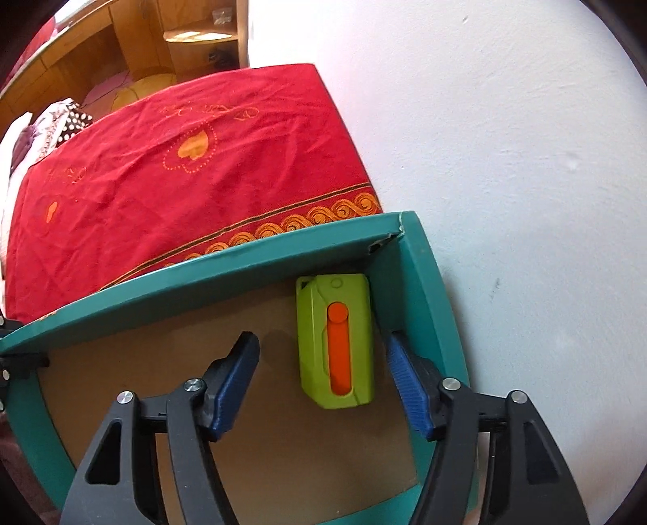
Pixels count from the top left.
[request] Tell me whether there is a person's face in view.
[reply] No, there is no face in view.
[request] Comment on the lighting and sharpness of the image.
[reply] The scene is brightly lit and mostly in clear focus.
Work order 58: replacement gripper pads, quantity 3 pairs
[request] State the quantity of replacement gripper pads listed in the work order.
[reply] The work order lists 3 pairs.
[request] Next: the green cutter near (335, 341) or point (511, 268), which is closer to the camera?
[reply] point (511, 268)
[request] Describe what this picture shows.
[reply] A black two-fingered gripper with blue pads reaches into a teal box holding a lime-green object with an orange strip, beside a red patterned cloth and a white wall.
